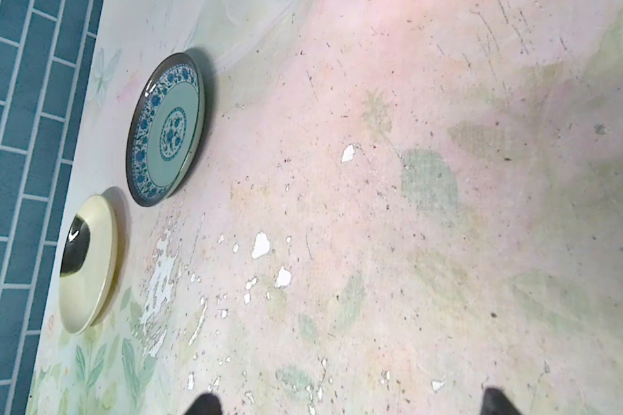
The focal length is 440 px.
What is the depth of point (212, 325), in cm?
35.2
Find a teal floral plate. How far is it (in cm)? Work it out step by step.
Pixel: (165, 131)
Opposite edges: (148, 206), (183, 54)
Span in pixels = √((183 − 148)² + (206 − 54)²) = 156 px
Physical span ≈ 15.2 cm
Distance = focal length × physical span / span in pixels = 440 × 15.2 / 156 = 42.9 cm
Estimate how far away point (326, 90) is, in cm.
31.9
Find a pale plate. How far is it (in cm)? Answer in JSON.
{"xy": [83, 292], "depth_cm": 51.5}
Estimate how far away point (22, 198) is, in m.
0.67
